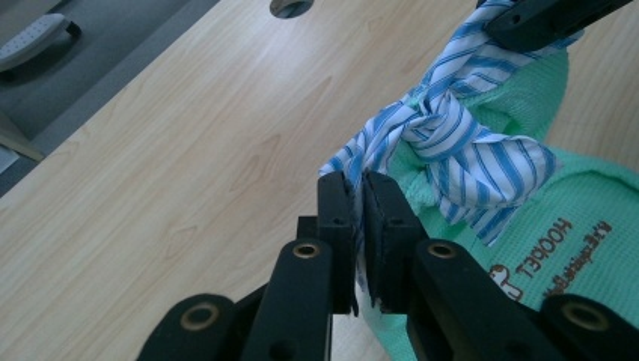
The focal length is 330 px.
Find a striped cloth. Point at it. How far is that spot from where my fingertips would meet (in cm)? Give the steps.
Where the fingertips would meet: at (347, 202), depth: about 11.4 cm
Striped cloth: at (487, 169), depth: about 10.7 cm
Ahead = object depth - fingertip depth = 10.7 - 11.4 = -0.7 cm
Right of the fingertips: about 4.5 cm
Down from the fingertips: about -1.1 cm
Distance = sqrt(ahead^2 + right^2 + down^2) = sqrt((-0.7)^2 + 4.5^2 + (-1.1)^2) = 4.7 cm
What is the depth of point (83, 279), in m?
0.25
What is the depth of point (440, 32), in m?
0.29
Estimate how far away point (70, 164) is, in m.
0.30
